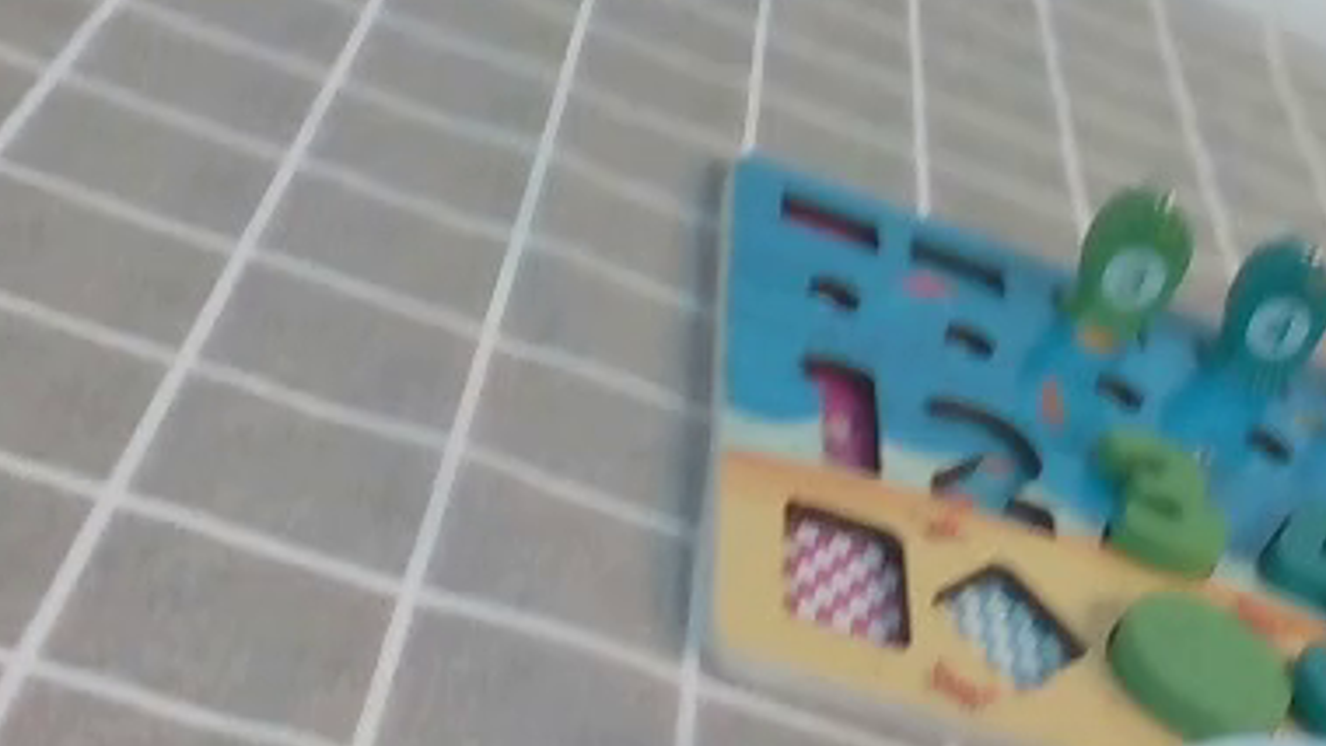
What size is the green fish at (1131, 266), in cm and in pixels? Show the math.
Actual span ≈ 4.1 cm
Edges: (1104, 349), (1157, 190)
Span in the image = √((1157 − 1104)² + (349 − 190)²) = 168 px
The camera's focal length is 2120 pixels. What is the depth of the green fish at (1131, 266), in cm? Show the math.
Depth = focal length × actual span ÷ span in the image = 2120 × 4.1 ÷ 168 = 51.7 cm
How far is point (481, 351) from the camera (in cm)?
40.3
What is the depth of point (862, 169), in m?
0.54
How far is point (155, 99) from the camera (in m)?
0.43
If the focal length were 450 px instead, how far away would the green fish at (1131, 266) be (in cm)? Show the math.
Depth = focal length × actual span ÷ span in the image = 450 × 4.1 ÷ 168 = 11.0 cm
